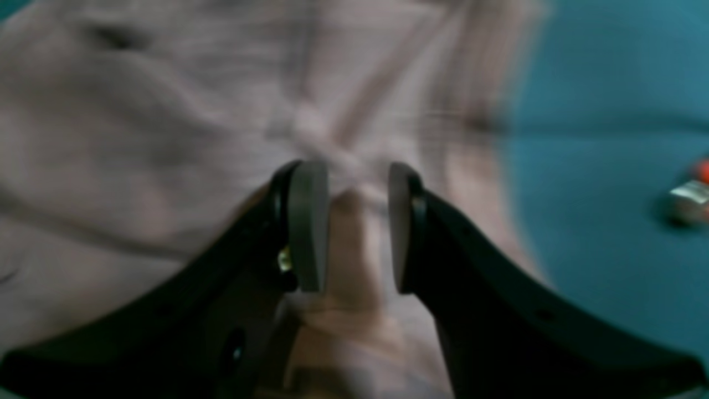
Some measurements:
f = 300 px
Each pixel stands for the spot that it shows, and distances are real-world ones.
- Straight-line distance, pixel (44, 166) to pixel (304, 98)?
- Approximately 4.6 inches.
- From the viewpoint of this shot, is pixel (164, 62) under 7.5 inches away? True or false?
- true
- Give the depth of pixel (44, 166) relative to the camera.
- The camera is 5.1 inches from pixel (44, 166).
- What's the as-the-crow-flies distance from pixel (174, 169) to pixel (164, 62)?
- It's about 1.7 inches.
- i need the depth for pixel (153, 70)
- The depth is 4.9 inches.
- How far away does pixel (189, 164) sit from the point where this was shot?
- The camera is 5.1 inches from pixel (189, 164).
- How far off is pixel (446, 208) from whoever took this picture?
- Roughly 3.6 inches.
